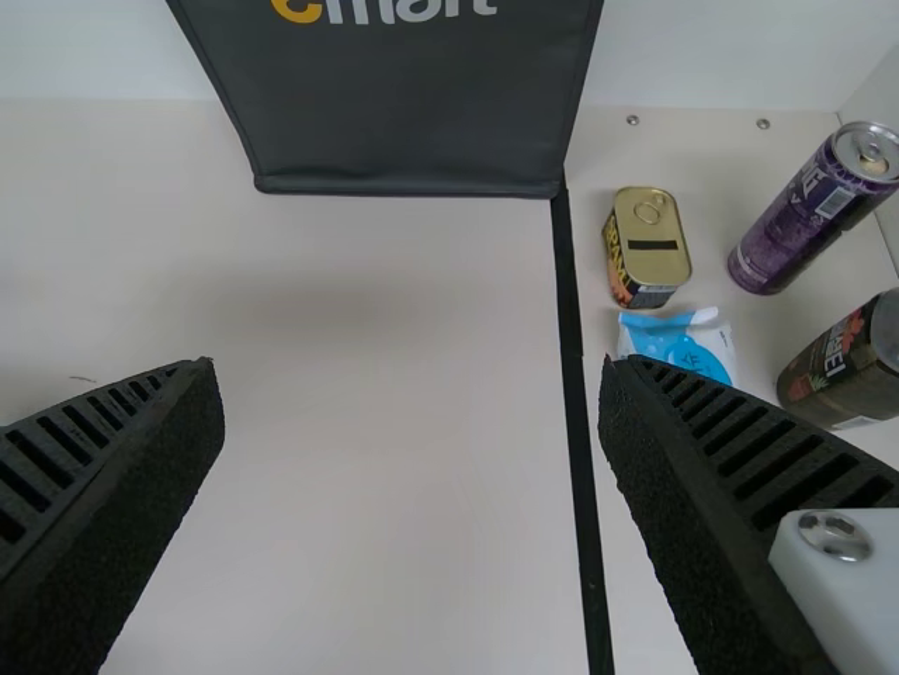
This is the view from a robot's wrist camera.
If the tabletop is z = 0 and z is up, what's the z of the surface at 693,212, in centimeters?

about 0.0 centimetres

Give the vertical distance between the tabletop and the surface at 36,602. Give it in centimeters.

about 36.6 centimetres

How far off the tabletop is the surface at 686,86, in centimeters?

about 2.6 centimetres

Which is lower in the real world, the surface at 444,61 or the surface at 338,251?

the surface at 338,251

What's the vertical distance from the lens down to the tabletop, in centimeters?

about 43.5 centimetres

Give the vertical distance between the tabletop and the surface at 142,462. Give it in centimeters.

about 35.2 centimetres

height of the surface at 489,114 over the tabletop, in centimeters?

about 9.8 centimetres

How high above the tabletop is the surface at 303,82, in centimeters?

about 12.6 centimetres

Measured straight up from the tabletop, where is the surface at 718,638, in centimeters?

about 36.0 centimetres

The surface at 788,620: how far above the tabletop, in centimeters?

about 37.1 centimetres

